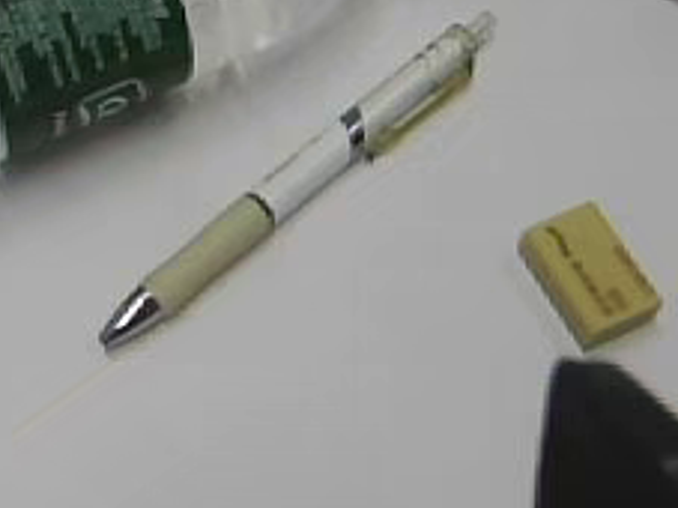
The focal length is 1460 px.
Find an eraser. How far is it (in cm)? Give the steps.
Position in the image: (577, 258)
Opposite edges: (552, 218), (626, 330)
Size in the image = sqrt((626 - 552)^2 + (330 - 218)^2) = 134 px
Real size: about 3.3 cm
Depth = focal length * real size / size in the image = 1460 * 3.3 / 134 = 36.0 cm
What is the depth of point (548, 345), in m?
0.372
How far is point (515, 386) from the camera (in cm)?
36.5
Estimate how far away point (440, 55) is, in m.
0.414
